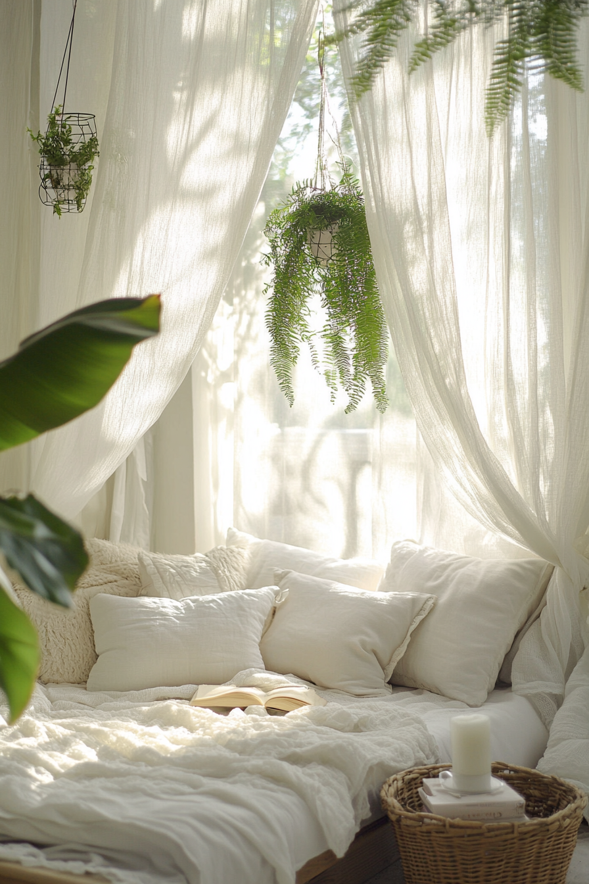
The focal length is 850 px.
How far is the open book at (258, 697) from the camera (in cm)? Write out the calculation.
Opposite edges: (191, 698), (326, 701)
True span ≈ 37.8 cm
Span in the image = √((326 - 191)² + (701 - 698)²) = 135 px
Depth = focal length × true span / span in the image = 850 × 37.8 / 135 = 238.0 cm
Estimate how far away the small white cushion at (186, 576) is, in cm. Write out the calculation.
Opposite edges: (140, 576), (247, 569)
True span ≈ 37.9 cm
Span in the image = √((247 - 140)² + (576 - 569)²) = 107 px
Depth = focal length × true span / span in the image = 850 × 37.9 / 107 = 301.1 cm
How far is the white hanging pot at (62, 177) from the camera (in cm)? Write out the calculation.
Opposite edges: (49, 170), (79, 170)
True span ≈ 9.8 cm
Span in the image = 79 - 49 = 30 px
Depth = focal length × true span / span in the image = 850 × 9.8 / 30 = 277.7 cm
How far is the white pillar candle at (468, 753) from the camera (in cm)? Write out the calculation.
Opposite edges: (469, 714), (472, 792)
True span ≈ 16.5 cm
Span in the image = √((472 - 469)² + (792 - 714)²) = 78 px
Depth = focal length × true span / span in the image = 850 × 16.5 / 78 = 179.8 cm
